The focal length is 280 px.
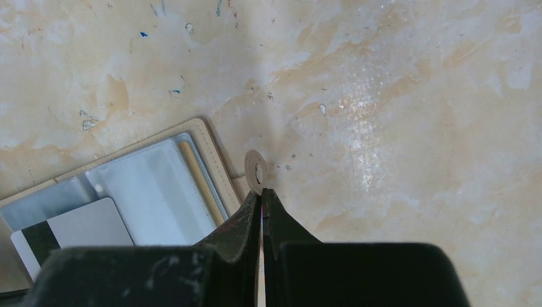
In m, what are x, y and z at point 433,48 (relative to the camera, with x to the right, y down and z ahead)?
(0.086, -0.057, 0.145)

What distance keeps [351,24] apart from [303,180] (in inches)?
3.50

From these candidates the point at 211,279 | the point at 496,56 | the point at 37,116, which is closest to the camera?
the point at 211,279

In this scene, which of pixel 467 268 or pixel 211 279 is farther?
pixel 467 268

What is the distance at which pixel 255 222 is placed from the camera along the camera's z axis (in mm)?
97

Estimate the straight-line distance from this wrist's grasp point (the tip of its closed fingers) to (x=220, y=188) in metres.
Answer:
0.034

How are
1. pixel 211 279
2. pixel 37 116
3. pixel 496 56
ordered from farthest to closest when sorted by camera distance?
pixel 37 116, pixel 496 56, pixel 211 279

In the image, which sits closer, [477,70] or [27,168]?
[477,70]

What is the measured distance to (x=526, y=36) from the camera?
0.463ft

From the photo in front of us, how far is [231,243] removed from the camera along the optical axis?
0.255 ft

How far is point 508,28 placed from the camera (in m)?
0.141

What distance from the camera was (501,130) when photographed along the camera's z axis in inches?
6.04

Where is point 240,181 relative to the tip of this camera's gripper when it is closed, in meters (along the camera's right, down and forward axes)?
(-0.015, -0.004, 0.019)

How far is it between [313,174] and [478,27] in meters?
0.115

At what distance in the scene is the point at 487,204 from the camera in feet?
0.540

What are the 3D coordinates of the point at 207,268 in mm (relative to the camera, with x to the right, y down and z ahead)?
(-7, 13, 32)

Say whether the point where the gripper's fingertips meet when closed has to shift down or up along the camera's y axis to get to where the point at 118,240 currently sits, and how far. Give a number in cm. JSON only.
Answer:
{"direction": "down", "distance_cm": 3.2}

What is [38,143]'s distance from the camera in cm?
16.8

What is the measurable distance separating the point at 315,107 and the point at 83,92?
0.135 m

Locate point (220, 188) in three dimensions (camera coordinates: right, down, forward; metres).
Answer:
(-0.031, 0.020, 0.170)

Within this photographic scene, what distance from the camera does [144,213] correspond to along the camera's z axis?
0.172 metres

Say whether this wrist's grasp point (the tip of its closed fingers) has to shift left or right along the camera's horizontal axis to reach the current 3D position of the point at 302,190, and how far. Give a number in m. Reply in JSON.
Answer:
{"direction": "right", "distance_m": 0.023}

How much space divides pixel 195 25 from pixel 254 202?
0.100 metres

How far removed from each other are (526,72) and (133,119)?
218mm

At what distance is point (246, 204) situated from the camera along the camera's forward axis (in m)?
0.118

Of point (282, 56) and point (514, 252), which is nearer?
point (282, 56)

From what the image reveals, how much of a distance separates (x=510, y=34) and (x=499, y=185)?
8.3cm
